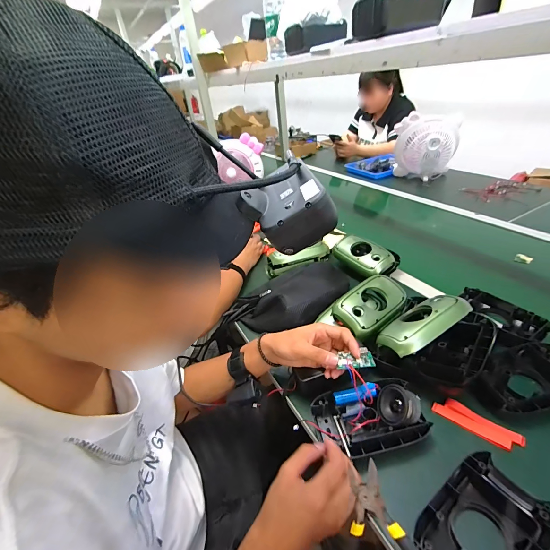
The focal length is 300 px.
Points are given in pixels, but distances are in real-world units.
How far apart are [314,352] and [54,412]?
1.032ft

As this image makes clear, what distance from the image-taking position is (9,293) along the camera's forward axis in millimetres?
158

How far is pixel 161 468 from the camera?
48.4cm

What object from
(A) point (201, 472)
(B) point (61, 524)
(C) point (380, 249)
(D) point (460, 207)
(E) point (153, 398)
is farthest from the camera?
(D) point (460, 207)

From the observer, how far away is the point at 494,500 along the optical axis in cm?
35.3

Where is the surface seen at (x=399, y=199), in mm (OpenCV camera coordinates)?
(602, -366, 1445)

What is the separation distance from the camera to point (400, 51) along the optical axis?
1.871 feet

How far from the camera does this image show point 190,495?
0.51 metres

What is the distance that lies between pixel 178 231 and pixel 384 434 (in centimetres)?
40.0

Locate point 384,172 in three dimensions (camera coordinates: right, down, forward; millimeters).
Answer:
(512, -478, 1393)

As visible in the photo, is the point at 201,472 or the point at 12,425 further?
the point at 201,472

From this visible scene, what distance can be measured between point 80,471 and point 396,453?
0.39 meters

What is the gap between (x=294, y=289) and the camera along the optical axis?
2.123ft

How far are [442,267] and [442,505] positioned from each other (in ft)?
4.36

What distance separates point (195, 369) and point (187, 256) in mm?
433

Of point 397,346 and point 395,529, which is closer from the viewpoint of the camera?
point 395,529

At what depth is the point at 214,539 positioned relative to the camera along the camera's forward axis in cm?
51.4

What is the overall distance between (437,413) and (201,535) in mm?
436

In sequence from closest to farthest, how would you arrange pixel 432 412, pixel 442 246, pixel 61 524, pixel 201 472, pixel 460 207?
pixel 61 524 → pixel 432 412 → pixel 201 472 → pixel 460 207 → pixel 442 246

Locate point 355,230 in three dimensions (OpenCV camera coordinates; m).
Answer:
(0.567, -0.316, 2.108)

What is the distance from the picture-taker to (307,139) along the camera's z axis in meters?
1.99

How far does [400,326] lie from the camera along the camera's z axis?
507mm

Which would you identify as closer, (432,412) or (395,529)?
(395,529)
